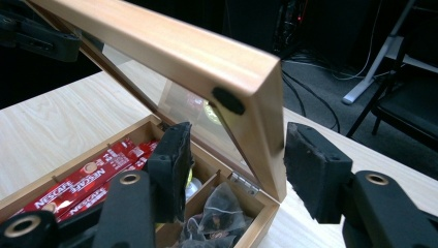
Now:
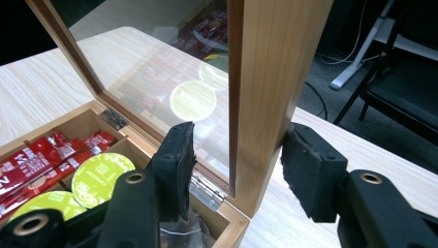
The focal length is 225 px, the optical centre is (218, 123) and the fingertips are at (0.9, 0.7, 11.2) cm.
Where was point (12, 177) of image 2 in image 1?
[106, 169]
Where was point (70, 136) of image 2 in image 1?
[136, 142]
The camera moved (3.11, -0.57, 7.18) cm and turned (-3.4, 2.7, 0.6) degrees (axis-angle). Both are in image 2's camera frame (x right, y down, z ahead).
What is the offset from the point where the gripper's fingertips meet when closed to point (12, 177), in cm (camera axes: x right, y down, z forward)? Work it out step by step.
Match in image 1: (106, 169)
Lens distortion: small
Without the rotation = (106, 169) rotated by (3.4, -2.7, -0.6) degrees = (94, 157)
Shift in x = 94 - 12 = 82 px
Pixels from centre = 94 - 218 = -124 px
Depth = (focal length * move right - pixels from centre * move ahead) / shift = (225 * 3.11 - (-124) * 7.18) / 82 = (699.75 - (-890.32)) / 82 = 1590.07 / 82 = 19.4 cm
Right of the camera = (x - centre x) * depth / focal length = (12 - 218) * 19.4 / 225 = -17.8 cm
Down from the camera = (y - centre y) * depth / focal length = (177 - 123) * 19.4 / 225 = 4.7 cm
From the fingertips = (right, down, depth) - fingertips = (-17.8, 4.7, 19.4) - (0.9, 0.7, 11.2) = (-18.7, 4.0, 8.2) cm
Would closing now pinch that exact spot? no
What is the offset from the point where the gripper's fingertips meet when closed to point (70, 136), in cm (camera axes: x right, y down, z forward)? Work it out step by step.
Match in image 1: (136, 142)
Lens distortion: small
Without the rotation = (136, 142) rotated by (3.4, -2.7, -0.6) degrees = (124, 130)
Shift in x = 124 - 70 = 54 px
Pixels from centre = 124 - 218 = -94 px
Depth = (focal length * move right - pixels from centre * move ahead) / shift = (225 * 3.11 - (-94) * 7.18) / 54 = (699.75 - (-674.92)) / 54 = 1374.67 / 54 = 25.5 cm
Right of the camera: about -16.9 cm
Down from the camera: about 1.5 cm
From the fingertips = (right, down, depth) - fingertips = (-16.9, 1.5, 25.5) - (0.9, 0.7, 11.2) = (-17.8, 0.8, 14.3) cm
Would closing now pinch that exact spot? no
